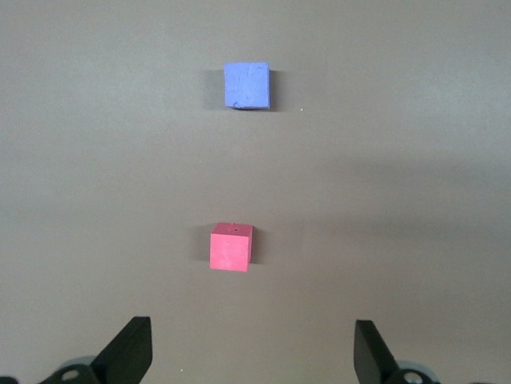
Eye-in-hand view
1. From fingertips to the purple-blue cube at 247,91, what's the distance?
390 mm
2. In the photo, does the red-pink cube at 231,240 appear to the left of the hand?
Yes
3. Distance from the jaw tips to the red-pink cube at 231,240 along the approach axis?
371 mm
